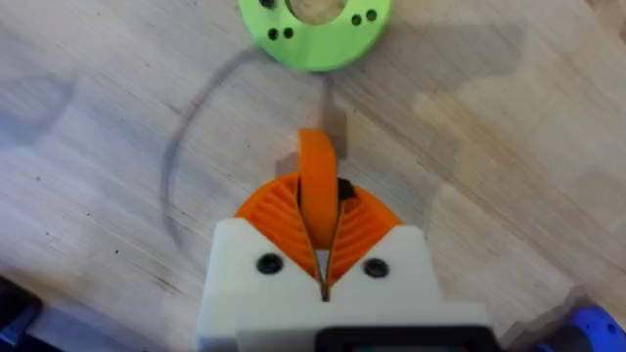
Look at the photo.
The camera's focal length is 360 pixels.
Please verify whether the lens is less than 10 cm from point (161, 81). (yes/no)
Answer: no
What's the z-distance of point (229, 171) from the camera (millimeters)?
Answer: 251 mm
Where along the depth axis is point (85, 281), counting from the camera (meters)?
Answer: 0.279 m
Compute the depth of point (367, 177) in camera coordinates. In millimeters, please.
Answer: 254 mm
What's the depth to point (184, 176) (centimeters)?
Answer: 25.2 cm
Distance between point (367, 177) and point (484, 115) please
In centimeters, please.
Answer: 8.9 cm
